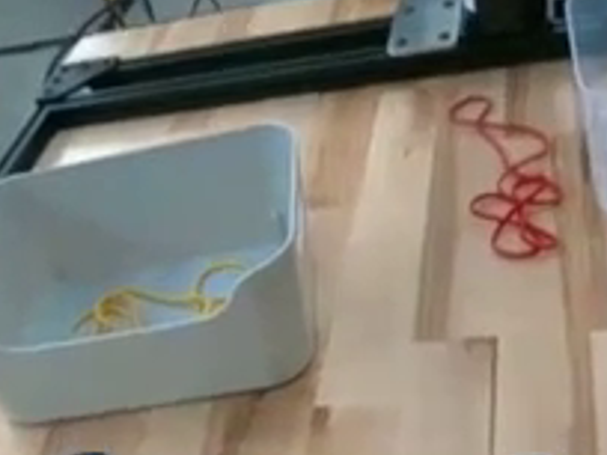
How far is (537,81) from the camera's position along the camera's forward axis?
678 mm

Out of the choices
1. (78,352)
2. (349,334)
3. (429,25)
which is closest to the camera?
(78,352)

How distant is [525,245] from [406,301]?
0.074m

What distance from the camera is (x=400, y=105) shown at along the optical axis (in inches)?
27.40

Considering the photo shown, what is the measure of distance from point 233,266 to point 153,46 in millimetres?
349

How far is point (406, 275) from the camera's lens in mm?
542

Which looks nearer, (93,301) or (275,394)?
(275,394)

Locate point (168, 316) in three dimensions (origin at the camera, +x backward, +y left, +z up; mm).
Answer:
(-556, 80, -52)

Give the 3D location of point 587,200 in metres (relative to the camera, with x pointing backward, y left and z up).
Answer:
(-0.558, -0.158, 0.014)

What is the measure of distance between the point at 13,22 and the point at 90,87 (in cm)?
301.4

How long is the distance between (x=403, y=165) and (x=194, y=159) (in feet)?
0.468

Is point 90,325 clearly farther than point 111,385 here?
Yes

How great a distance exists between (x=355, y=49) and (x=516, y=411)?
1.268ft

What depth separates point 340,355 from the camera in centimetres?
49.9

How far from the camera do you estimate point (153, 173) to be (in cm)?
57.0

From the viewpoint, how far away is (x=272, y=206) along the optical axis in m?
0.573

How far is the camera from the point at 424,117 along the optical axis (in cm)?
67.3

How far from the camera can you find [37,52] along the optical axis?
3.315 metres

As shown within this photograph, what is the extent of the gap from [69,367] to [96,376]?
14 mm

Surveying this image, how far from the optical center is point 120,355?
47.2 centimetres

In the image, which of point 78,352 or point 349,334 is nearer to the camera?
point 78,352

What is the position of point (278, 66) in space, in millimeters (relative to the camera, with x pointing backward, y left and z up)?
(-756, 21, 121)

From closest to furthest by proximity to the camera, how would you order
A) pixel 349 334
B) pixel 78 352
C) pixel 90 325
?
pixel 78 352
pixel 349 334
pixel 90 325
